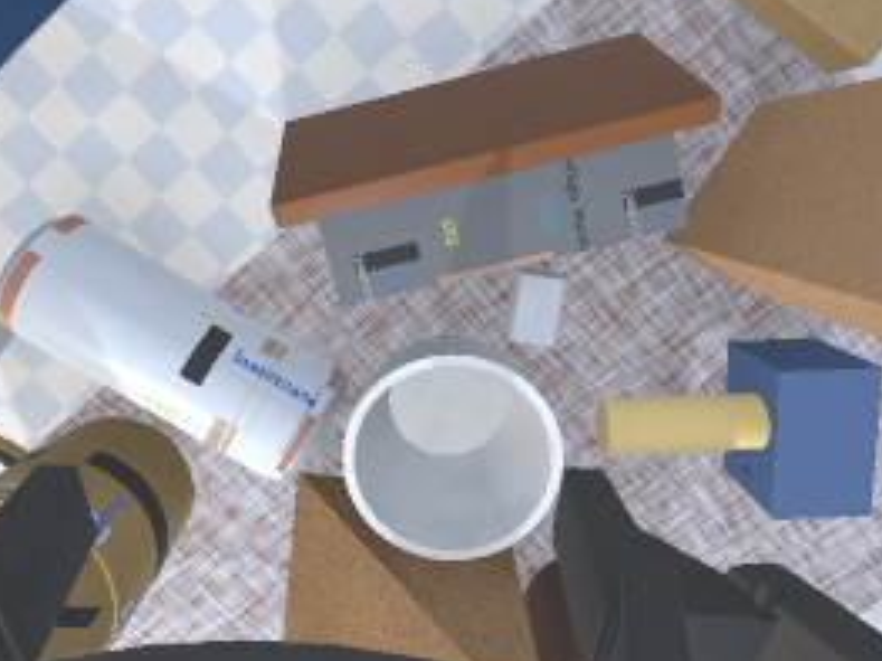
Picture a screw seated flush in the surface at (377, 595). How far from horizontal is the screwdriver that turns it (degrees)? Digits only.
34
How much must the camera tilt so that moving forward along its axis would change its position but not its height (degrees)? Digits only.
76
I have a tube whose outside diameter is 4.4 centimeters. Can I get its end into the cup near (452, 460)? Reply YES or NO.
YES
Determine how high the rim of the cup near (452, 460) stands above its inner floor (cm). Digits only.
6.3
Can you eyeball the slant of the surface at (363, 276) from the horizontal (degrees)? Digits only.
0
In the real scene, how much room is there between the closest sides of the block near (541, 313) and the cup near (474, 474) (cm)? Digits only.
0.7
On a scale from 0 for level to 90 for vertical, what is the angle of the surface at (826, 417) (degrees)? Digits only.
0
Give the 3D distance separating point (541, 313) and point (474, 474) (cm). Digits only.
7.6
